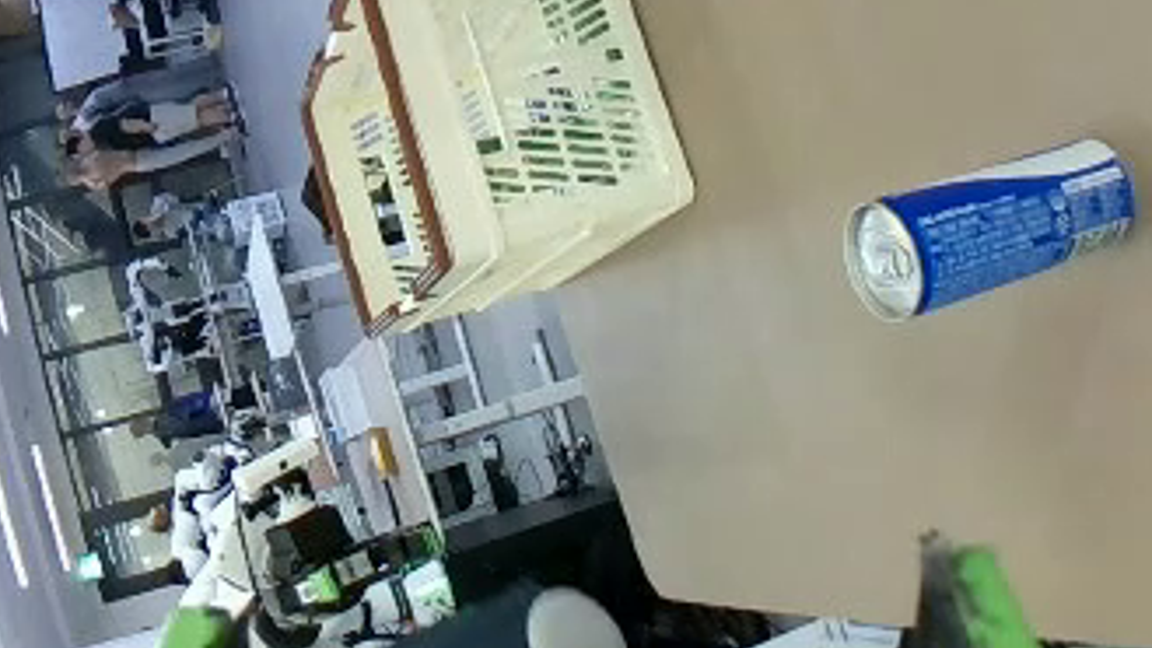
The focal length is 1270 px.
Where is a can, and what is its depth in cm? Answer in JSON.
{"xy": [933, 246], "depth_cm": 52.4}
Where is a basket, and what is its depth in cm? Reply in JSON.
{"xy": [488, 124], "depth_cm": 91.0}
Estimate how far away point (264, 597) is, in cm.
103.9
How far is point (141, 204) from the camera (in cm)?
547.6
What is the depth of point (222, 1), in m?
5.903
